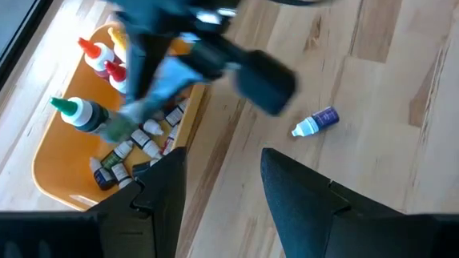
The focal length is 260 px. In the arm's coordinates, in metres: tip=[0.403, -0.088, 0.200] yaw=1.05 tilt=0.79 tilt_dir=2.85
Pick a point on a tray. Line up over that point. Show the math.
Tray: at (64, 181)
Going straight down, the gripper lands at: (253, 203)
Error right in the picture ~ -0.206 m
Error up in the picture ~ 0.023 m
Picture right, in the arm's axes = (cos(yaw), sin(yaw)) = (cos(1.05), sin(1.05)) = (0.498, 0.867)
Picture up, in the arm's axes = (-sin(yaw), cos(yaw)) = (-0.867, 0.498)
Move = error right * picture right + error up * picture up = -0.206 * (0.498, 0.867) + 0.023 * (-0.867, 0.498) = (-0.123, -0.167) m
New position = tip + move = (0.403, -0.088) + (-0.123, -0.167) = (0.280, -0.255) m
Distance to move = sqrt((-0.123)**2 + (-0.167)**2) = 0.207 m
Already lined up (within 0.02 m)? 0.207 >= 0.02, so no
